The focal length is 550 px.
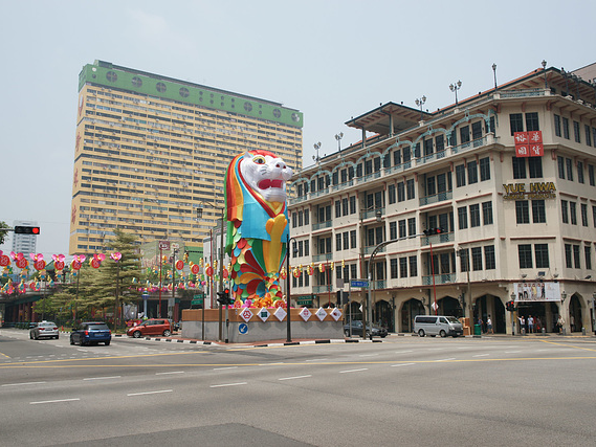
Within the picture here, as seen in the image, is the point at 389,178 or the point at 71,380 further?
the point at 389,178

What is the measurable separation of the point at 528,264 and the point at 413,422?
41092 millimetres

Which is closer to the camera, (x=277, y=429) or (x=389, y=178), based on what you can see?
(x=277, y=429)

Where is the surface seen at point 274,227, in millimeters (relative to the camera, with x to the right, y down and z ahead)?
(-1463, 267, 34667)

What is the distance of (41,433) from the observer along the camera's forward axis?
804 centimetres

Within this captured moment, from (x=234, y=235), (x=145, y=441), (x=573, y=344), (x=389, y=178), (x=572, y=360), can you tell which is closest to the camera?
(x=145, y=441)

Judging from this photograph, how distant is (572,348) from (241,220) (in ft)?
64.3

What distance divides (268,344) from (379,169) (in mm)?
33145

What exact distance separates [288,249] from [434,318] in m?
16.4

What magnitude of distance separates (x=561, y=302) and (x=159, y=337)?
32.7 meters

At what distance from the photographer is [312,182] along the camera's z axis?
71.1 meters

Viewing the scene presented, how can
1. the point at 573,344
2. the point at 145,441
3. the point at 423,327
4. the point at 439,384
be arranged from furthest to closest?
1. the point at 423,327
2. the point at 573,344
3. the point at 439,384
4. the point at 145,441

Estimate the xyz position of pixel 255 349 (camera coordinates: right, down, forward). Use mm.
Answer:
(-2282, 6676, 29010)

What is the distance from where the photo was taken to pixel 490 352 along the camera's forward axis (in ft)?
77.6

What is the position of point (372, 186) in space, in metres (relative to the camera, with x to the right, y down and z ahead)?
(8.16, -4.02, 60.22)

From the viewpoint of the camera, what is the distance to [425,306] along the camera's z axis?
5301cm

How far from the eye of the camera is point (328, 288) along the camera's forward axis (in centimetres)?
5919

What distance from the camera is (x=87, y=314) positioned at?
230 ft

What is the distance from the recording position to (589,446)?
7.02 m

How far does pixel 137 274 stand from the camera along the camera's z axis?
6385cm

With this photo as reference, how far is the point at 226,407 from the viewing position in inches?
398

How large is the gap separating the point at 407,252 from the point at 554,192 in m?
14.7

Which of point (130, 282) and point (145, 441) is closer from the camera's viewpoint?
point (145, 441)
